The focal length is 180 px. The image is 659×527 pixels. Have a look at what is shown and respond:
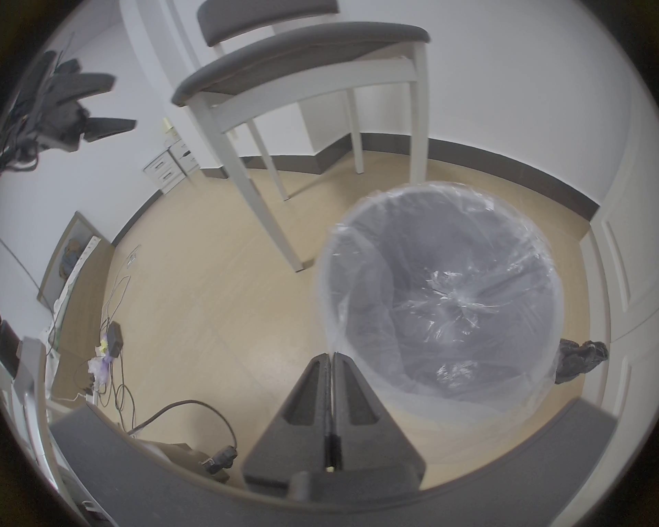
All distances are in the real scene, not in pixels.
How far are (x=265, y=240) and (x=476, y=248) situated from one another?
0.565 m

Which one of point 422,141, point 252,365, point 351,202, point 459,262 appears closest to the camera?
point 459,262

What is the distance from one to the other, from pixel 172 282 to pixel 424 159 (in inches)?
37.62

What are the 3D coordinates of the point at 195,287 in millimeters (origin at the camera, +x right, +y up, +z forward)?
(-479, -81, 541)

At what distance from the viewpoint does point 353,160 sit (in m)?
0.771

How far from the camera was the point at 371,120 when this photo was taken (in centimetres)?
67.0

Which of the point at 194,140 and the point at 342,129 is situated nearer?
the point at 342,129

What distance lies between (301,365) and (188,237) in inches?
34.34

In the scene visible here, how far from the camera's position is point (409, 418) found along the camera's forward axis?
0.748ft

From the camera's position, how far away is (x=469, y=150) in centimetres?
51.6

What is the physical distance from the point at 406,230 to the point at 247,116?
263mm

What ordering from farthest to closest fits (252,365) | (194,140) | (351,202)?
(194,140) > (351,202) > (252,365)

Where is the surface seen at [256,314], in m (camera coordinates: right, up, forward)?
(-0.183, -0.125, 0.421)

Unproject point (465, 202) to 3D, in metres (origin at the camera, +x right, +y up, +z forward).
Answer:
(0.146, 0.066, 0.156)

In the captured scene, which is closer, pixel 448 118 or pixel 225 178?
pixel 448 118

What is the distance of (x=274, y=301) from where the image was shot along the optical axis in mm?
431

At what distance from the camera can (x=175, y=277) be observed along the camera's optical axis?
2.014ft

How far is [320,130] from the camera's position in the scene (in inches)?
25.20

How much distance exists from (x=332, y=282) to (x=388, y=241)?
0.327 ft

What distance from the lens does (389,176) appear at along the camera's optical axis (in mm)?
630

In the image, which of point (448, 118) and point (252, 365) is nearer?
point (252, 365)

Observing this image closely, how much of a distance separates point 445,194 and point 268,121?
0.854 metres

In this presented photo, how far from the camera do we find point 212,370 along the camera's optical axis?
35.5 cm
